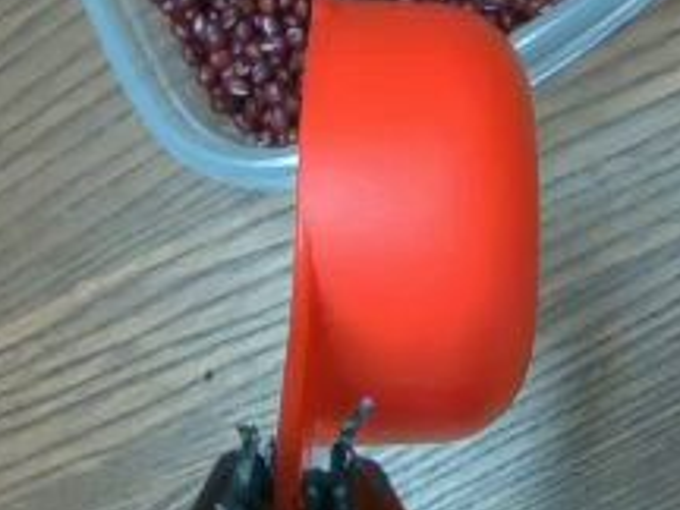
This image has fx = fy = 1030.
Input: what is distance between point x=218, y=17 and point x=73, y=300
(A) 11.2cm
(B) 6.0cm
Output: (A) 11.2cm
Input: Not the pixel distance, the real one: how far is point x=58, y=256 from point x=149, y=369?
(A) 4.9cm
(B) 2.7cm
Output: (A) 4.9cm
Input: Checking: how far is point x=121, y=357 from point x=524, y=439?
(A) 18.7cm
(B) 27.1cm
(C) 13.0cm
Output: (C) 13.0cm
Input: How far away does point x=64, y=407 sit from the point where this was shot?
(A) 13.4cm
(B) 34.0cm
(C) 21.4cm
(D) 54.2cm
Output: (B) 34.0cm
